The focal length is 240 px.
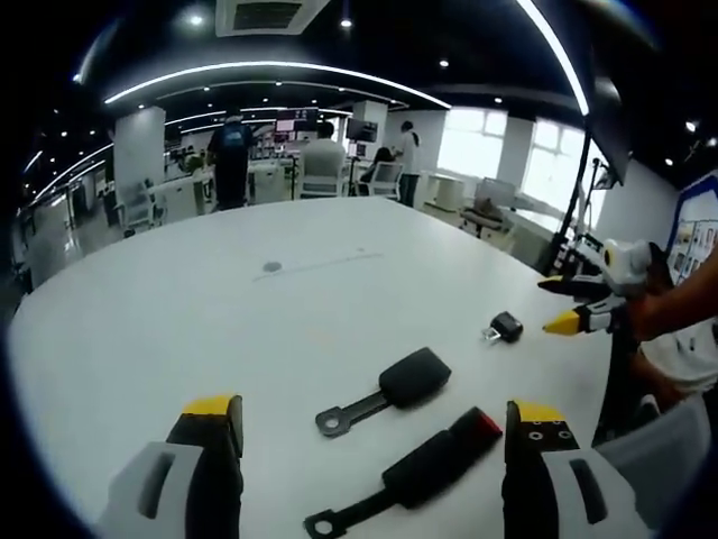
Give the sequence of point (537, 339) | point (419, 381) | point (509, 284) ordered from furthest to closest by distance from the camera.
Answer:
point (509, 284), point (537, 339), point (419, 381)

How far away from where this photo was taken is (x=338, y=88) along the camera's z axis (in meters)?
4.273

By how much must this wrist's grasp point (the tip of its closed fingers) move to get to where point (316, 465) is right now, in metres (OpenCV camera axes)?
(-0.052, 0.100, 0.058)

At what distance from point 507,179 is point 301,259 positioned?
523.0 centimetres

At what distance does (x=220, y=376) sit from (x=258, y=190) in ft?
10.433

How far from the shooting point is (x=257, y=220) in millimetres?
704

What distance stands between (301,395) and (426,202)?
5.025 metres

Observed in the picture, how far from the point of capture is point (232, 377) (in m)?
0.237

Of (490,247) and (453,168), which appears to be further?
(453,168)

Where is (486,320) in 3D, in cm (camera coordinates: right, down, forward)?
(20.8, 5.1, 39.3)

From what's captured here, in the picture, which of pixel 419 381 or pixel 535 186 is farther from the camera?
pixel 535 186

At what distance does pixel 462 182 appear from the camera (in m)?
4.263

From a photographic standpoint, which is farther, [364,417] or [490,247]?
[490,247]

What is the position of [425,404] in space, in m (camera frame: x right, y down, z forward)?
(0.063, 0.127, 0.245)

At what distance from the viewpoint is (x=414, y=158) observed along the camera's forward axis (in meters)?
3.719

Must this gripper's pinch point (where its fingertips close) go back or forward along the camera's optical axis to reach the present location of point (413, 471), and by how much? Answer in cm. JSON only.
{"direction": "forward", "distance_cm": 4.0}

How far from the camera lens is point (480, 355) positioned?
0.319 metres

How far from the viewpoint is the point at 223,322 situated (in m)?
0.308

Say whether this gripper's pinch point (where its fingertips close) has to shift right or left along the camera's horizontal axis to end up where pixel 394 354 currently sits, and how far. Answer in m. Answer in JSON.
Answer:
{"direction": "right", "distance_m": 0.028}

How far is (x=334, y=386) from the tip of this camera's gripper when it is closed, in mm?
153

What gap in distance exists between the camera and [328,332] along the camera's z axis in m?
0.327

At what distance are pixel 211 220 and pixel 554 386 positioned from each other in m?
1.033

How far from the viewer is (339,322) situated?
0.347m

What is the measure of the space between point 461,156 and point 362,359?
5932mm

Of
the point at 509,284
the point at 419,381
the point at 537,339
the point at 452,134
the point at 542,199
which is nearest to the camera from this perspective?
the point at 419,381

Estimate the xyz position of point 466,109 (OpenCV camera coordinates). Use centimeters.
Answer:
(232.1, -442.4, 420.5)

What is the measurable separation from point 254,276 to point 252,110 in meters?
6.596
